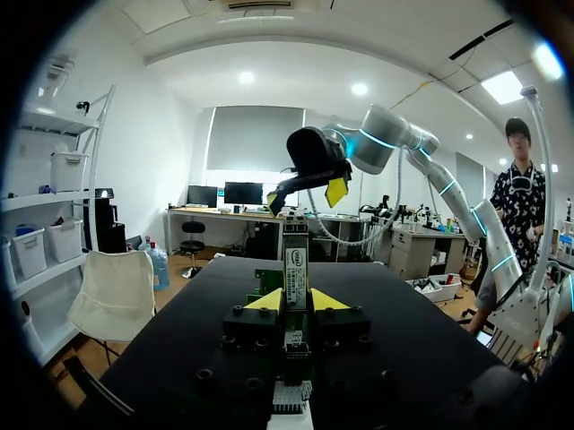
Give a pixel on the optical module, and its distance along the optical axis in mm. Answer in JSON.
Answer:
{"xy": [295, 260], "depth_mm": 116}

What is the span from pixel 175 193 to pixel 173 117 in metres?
1.216

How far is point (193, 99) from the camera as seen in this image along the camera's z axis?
2.367m

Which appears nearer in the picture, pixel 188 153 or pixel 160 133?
pixel 160 133

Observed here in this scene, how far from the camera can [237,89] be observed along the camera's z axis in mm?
2242

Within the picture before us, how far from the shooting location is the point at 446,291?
1.497 metres

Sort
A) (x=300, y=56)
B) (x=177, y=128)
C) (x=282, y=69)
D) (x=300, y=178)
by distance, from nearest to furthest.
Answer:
(x=300, y=178)
(x=300, y=56)
(x=282, y=69)
(x=177, y=128)

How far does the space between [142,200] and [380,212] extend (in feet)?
9.757

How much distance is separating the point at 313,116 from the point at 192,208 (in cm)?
252.5

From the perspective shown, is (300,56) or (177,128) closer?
(300,56)

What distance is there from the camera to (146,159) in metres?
1.749

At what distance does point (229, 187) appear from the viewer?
2739 millimetres

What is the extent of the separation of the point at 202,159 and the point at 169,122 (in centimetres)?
98.4

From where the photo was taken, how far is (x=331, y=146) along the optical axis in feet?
1.160

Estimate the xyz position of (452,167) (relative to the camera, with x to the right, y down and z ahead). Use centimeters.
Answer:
(349.4, -114.6, 301.4)

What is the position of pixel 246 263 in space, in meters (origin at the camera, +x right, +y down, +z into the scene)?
(-0.183, 0.165, 0.667)

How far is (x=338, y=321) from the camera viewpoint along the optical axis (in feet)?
0.243

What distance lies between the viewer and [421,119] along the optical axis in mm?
2337
